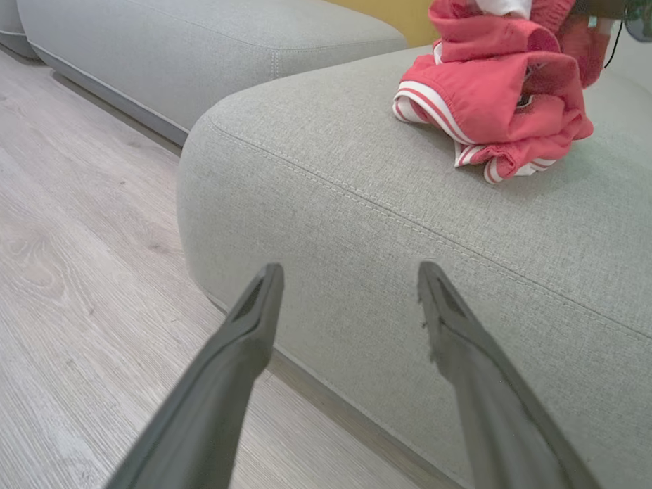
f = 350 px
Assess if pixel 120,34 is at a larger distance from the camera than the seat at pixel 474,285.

Yep.

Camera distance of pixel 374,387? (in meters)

Around 0.331 m.

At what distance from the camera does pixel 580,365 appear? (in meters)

Around 0.216 m.

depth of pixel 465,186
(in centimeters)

Around 27.3 cm.

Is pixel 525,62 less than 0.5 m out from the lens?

Yep.

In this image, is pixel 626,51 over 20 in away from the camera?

Yep.

